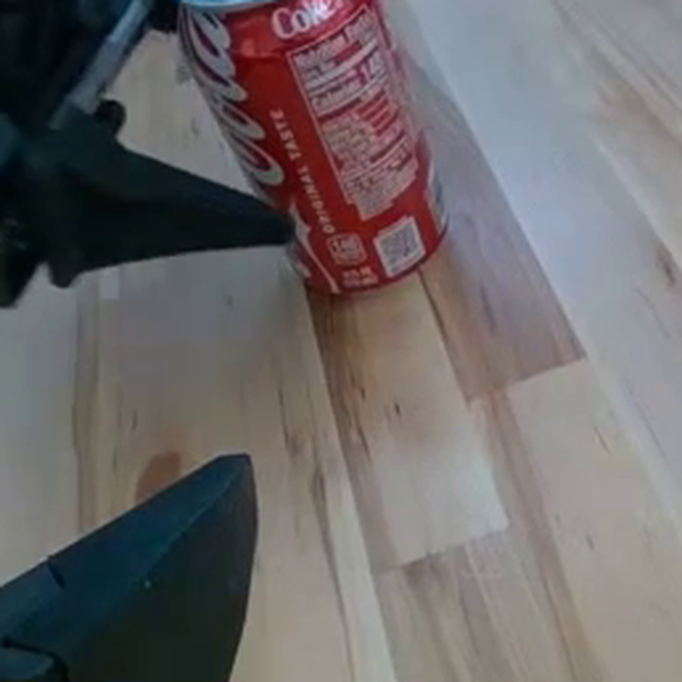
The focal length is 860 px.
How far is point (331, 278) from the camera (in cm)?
32.2
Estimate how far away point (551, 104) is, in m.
0.381
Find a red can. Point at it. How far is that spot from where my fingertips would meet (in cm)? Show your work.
Where the fingertips would meet: at (518, 499), depth: about 10.9 cm
Red can: at (297, 62), depth: about 25.2 cm
Ahead = object depth - fingertip depth = 25.2 - 10.9 = 14.3 cm
Right of the fingertips: about -5.1 cm
Down from the fingertips: about -10.5 cm
Distance = sqrt(ahead^2 + right^2 + down^2) = sqrt(14.3^2 + (-5.1)^2 + (-10.5)^2) = 18.5 cm
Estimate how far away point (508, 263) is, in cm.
32.6
